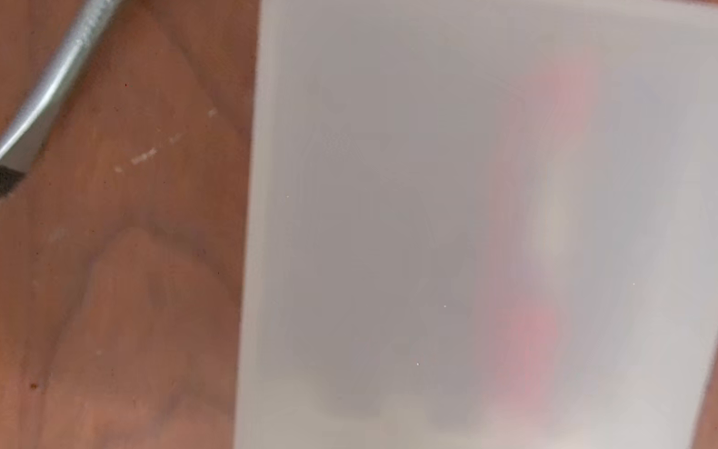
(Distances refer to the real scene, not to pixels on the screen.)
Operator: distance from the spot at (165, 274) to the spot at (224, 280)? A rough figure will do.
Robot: 11 mm
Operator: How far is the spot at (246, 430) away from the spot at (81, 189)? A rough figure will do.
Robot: Roughly 50 mm.
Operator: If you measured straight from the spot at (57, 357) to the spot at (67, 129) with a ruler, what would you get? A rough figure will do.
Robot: Just about 40 mm.
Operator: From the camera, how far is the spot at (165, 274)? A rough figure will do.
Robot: 114 mm from the camera.
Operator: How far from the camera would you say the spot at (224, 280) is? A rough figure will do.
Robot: Approximately 113 mm.
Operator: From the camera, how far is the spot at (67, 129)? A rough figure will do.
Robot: 111 mm from the camera.
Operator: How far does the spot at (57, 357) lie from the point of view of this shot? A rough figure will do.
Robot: Depth: 117 mm.
